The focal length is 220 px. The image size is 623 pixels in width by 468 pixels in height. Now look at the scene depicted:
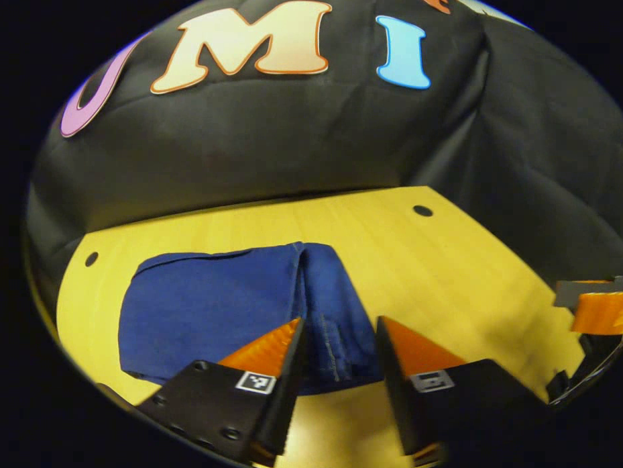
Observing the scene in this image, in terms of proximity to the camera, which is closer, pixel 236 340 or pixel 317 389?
pixel 317 389

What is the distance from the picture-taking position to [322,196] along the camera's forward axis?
1.665 ft

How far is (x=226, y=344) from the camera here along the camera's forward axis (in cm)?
20.6

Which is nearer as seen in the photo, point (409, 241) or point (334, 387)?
point (334, 387)

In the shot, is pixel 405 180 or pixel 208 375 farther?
pixel 405 180

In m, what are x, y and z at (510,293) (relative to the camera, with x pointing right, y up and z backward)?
(0.350, -0.123, -0.245)

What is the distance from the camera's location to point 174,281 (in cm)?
28.5

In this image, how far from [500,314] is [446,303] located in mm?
109

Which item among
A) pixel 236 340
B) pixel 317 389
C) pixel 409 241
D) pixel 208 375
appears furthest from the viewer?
pixel 409 241

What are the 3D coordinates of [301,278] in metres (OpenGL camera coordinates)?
(-0.014, -0.068, -0.282)

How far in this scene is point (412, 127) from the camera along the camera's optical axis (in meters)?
0.41

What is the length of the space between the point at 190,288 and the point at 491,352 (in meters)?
0.45

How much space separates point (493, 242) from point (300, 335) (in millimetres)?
487

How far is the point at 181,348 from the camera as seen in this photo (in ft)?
0.64

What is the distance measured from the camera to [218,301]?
0.854 feet

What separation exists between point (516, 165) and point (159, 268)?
0.81 metres

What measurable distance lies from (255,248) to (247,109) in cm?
28.5

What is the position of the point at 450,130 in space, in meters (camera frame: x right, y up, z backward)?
(0.366, 0.326, -0.429)

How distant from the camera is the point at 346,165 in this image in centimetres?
45.3

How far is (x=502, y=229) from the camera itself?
16.96 inches

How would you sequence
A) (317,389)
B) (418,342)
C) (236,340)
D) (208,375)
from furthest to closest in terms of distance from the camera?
(236,340) → (317,389) → (418,342) → (208,375)

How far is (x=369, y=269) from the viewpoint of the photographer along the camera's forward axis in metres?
0.32

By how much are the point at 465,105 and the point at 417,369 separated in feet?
2.15
